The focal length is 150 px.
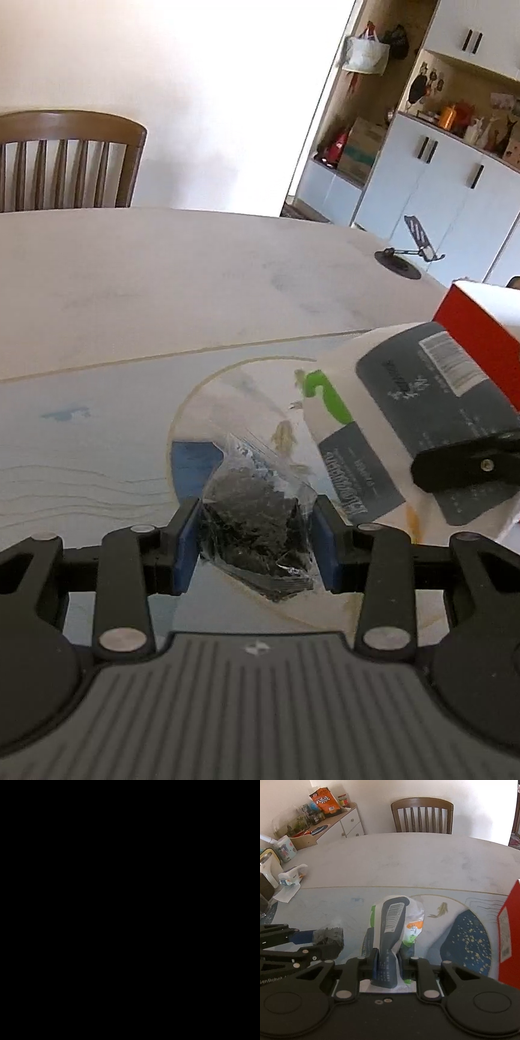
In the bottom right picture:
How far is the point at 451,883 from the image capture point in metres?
0.333

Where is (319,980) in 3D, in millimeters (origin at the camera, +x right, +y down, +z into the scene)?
(-34, 33, 59)

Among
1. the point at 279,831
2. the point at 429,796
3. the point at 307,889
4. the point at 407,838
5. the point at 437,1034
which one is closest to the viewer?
the point at 437,1034

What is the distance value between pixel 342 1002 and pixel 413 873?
0.360m

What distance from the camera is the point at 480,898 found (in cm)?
29.5

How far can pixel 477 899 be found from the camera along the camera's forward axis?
0.964 feet

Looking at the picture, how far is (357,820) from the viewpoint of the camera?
3.369ft

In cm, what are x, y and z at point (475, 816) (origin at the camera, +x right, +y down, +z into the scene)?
(65.6, -72.6, 84.5)

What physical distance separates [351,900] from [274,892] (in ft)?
1.272

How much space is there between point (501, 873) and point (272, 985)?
0.491m

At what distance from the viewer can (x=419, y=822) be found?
3.309 feet

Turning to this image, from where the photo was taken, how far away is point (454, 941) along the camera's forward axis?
9.81 inches

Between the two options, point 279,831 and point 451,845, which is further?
point 279,831

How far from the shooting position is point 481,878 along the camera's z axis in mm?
330

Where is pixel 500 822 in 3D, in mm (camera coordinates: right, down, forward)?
(877, -710, 790)

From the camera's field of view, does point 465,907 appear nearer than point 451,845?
Yes

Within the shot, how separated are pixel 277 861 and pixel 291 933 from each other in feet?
1.695

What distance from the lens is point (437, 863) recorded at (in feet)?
1.262

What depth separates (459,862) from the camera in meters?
0.377

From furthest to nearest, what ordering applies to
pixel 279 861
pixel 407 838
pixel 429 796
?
pixel 429 796
pixel 279 861
pixel 407 838

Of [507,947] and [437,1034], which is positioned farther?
[507,947]

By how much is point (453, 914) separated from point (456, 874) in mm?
125

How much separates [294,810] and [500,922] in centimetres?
121.7
